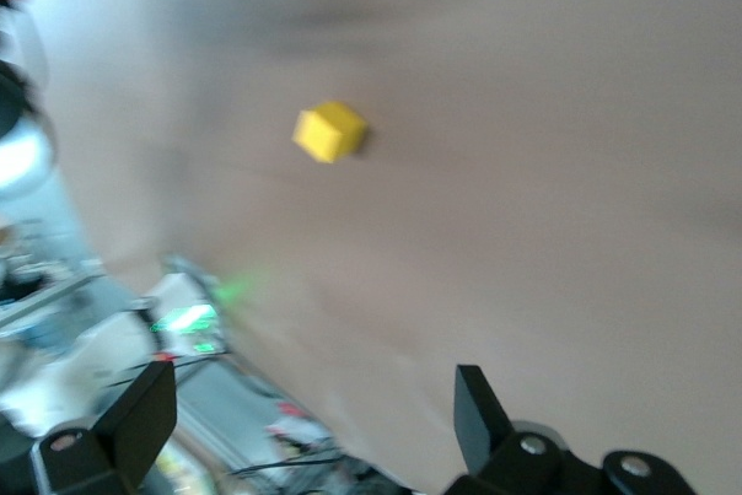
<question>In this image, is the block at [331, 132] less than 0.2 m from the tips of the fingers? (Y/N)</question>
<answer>N</answer>
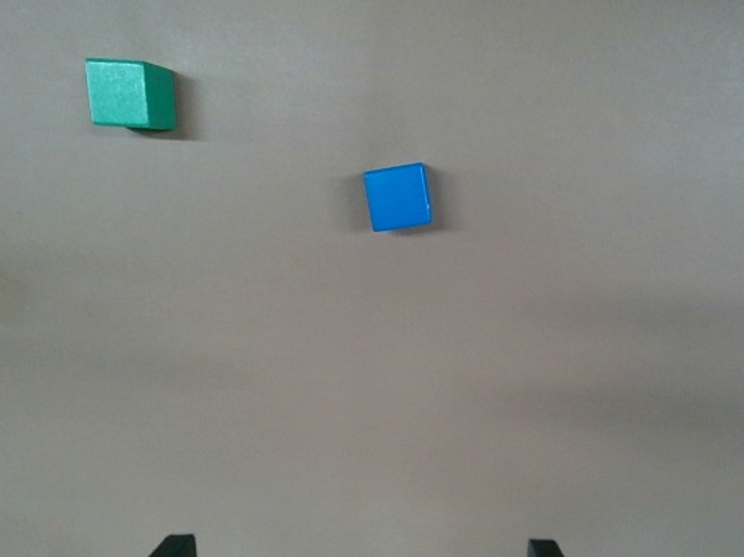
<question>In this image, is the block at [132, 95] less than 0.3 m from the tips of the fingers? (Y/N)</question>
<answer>N</answer>
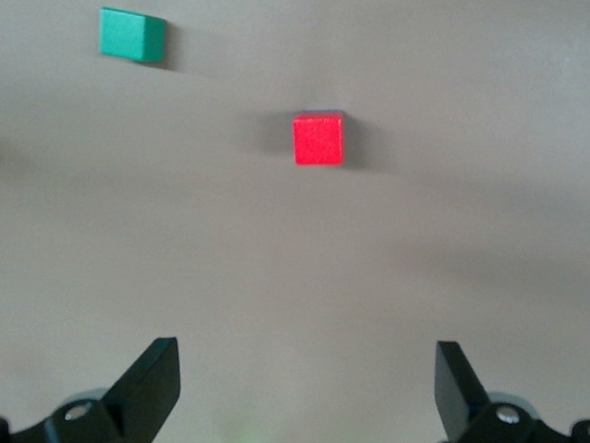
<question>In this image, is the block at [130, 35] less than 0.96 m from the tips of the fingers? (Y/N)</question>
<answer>Y</answer>
